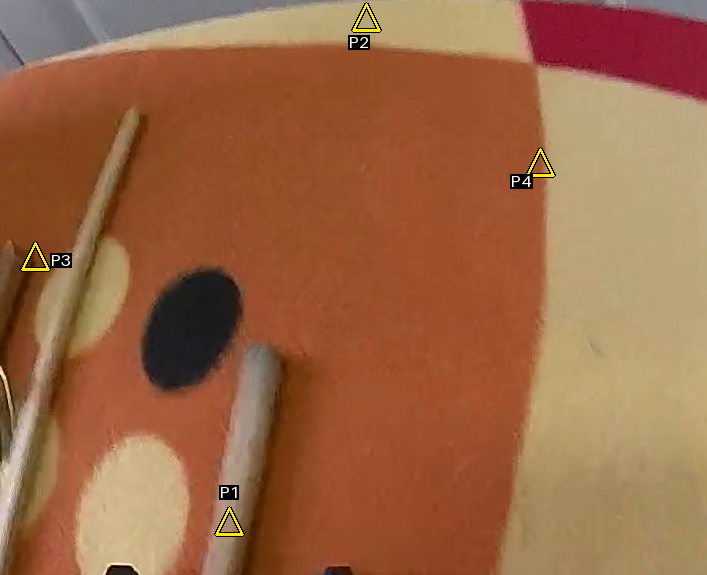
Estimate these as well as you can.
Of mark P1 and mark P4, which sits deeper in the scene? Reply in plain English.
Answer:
I think mark P4.
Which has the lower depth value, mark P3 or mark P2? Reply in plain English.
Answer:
Mark P3, I think.
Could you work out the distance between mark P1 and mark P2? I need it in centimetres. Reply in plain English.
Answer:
About 18.7 centimetres.
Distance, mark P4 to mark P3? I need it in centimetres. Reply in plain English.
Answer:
~16.0 centimetres
